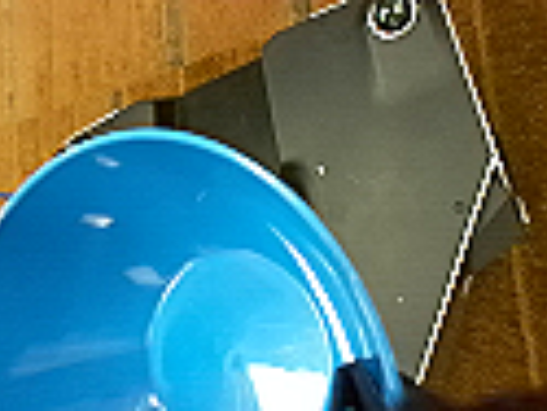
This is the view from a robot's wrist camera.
Measure the straight-line distance from point (190, 360) to point (107, 286). (in m) Answer: Roughly 0.052 meters in a straight line.
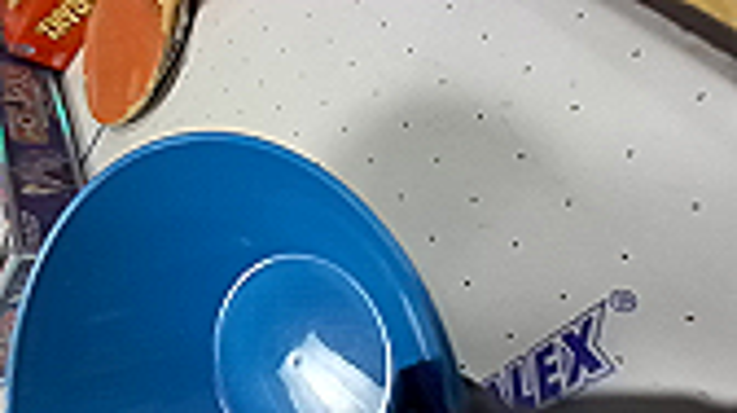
Measure the straight-line distance from point (515, 46) to point (484, 85). (in m) Answer: Roughly 0.019 meters in a straight line.
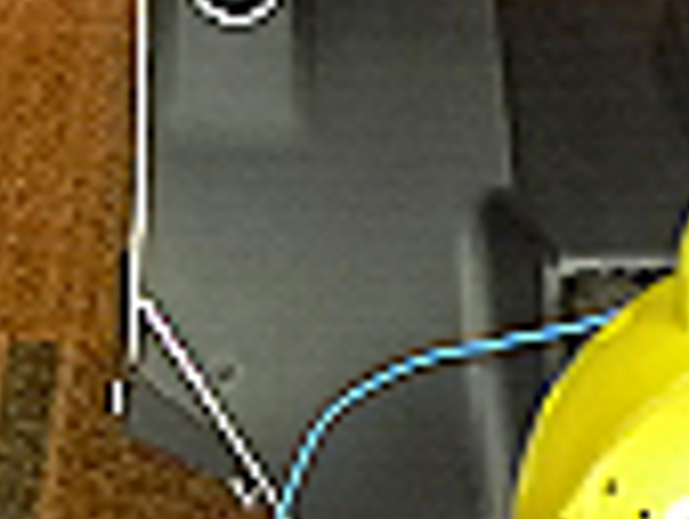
Measure the straight-line distance from point (36, 506) to point (77, 368). (in m) Answer: Roughly 0.125 meters in a straight line.
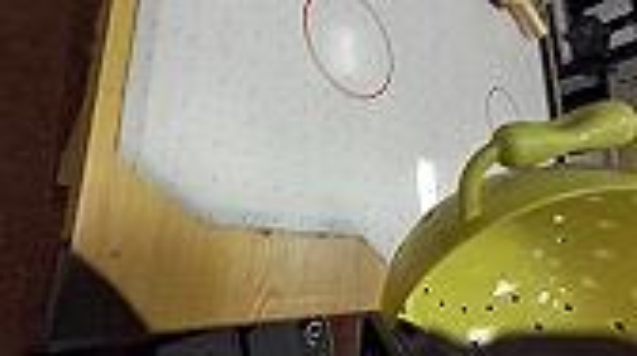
Measure the straight-line distance from point (96, 293) to point (362, 251). (in m) Answer: Roughly 0.209 meters in a straight line.
